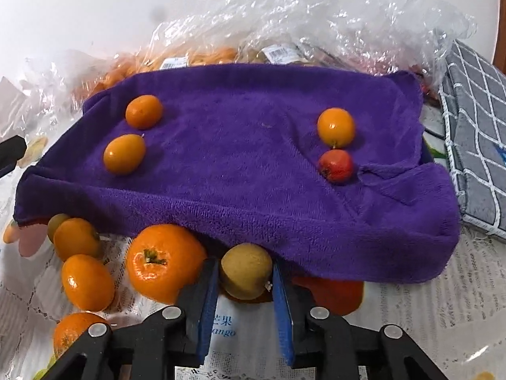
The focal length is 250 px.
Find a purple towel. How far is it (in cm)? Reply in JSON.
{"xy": [241, 172], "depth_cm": 17.9}
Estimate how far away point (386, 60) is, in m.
0.227
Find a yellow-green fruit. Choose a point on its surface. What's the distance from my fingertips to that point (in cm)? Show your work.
Where the fingertips would meet: at (246, 271), depth ~ 12.9 cm
Yellow-green fruit: at (246, 272), depth ~ 10.8 cm
Ahead = object depth - fingertip depth = 10.8 - 12.9 = -2.1 cm
Right of the fingertips ~ -0.1 cm
Down from the fingertips ~ -0.6 cm
Straight-line distance = sqrt(ahead**2 + right**2 + down**2) = sqrt((-2.1)**2 + (-0.1)**2 + (-0.6)**2) = 2.2 cm
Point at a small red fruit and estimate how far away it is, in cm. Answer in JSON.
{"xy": [335, 166], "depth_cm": 15.0}
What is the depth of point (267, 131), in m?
0.205
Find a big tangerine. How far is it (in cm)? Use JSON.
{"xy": [161, 264], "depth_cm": 10.4}
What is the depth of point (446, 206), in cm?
10.4
